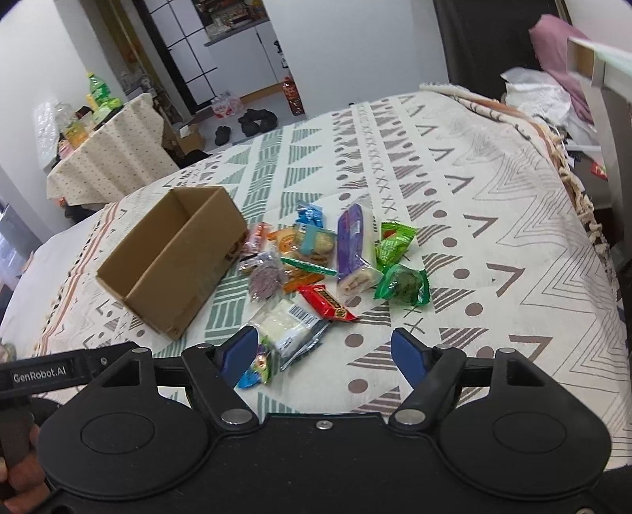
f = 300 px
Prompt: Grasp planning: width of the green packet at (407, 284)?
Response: 32 millimetres or so.

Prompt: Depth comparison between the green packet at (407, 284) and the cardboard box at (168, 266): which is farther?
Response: The cardboard box, it's more distant.

